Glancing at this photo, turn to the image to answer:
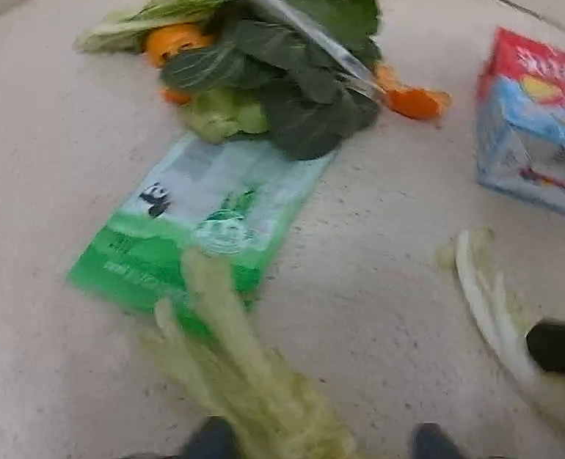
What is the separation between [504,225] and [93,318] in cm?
17.9

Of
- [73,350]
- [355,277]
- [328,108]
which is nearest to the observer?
[73,350]

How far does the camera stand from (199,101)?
0.758ft

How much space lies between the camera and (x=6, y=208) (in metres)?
0.22

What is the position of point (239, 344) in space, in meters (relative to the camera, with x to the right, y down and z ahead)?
(-0.014, 0.036, 0.170)

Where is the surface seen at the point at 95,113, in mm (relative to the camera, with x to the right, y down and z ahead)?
(-96, -61, 265)

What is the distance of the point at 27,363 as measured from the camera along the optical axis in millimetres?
173

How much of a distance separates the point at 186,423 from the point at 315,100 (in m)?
0.14

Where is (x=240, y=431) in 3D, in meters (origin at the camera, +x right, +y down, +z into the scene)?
(-0.013, 0.059, 0.152)

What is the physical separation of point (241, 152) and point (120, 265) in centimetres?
7.7

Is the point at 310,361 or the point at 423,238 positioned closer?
the point at 310,361

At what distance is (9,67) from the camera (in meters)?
0.29

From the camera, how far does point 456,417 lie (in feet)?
0.56

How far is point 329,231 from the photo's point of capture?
0.22 meters

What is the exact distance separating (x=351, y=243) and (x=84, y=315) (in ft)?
0.35

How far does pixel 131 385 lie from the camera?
0.563ft

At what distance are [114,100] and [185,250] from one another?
118 millimetres

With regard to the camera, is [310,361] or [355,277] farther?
[355,277]

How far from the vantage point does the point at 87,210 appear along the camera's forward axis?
0.22 m

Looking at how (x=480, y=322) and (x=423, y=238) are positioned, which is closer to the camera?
(x=480, y=322)

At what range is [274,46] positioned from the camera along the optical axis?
211 mm

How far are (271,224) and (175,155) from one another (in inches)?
2.34

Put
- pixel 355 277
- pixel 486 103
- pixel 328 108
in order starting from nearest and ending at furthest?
pixel 355 277 → pixel 328 108 → pixel 486 103
